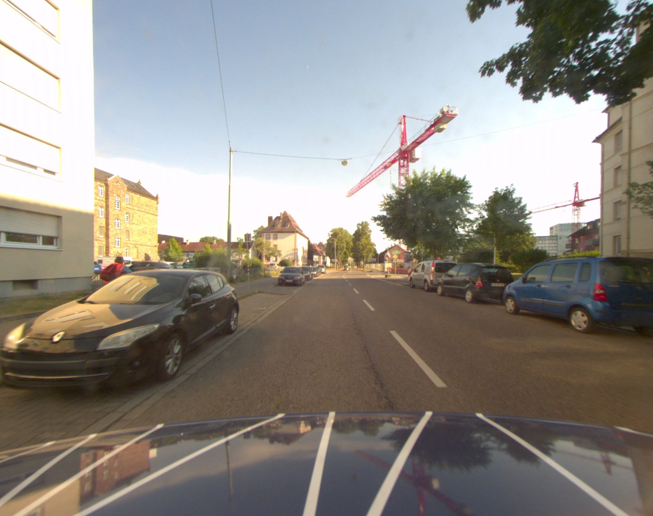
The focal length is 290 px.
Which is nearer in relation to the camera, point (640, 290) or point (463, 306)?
point (640, 290)

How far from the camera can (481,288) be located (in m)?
10.3

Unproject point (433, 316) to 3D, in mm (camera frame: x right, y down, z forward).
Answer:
(3563, 1946, 9350)

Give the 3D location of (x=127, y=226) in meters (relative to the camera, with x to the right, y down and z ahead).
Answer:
(-41.91, -6.51, 61.69)

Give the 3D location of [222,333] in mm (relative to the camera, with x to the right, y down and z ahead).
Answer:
(-2170, 1589, 5993)

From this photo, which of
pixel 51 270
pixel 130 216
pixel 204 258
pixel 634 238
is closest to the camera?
pixel 51 270

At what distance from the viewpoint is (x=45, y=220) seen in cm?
1142

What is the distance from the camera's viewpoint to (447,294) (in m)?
12.4

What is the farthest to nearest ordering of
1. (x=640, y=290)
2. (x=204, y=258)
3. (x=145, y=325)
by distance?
(x=204, y=258) > (x=640, y=290) > (x=145, y=325)

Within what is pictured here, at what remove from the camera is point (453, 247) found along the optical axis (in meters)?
26.1

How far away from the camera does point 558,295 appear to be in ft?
21.7

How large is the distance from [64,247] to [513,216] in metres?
22.8

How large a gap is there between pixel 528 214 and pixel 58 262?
23.0 m

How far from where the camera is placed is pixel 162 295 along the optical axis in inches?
248

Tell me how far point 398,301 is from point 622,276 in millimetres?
8537

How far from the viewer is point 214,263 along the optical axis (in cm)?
2444

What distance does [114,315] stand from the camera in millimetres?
4109

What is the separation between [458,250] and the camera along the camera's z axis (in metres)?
27.0

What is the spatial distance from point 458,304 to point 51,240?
57.2ft

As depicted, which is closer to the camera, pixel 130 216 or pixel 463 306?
pixel 463 306

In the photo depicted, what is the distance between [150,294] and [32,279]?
32.6ft

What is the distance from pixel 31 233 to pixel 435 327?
14.5 meters

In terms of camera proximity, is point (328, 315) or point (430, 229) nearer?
point (328, 315)
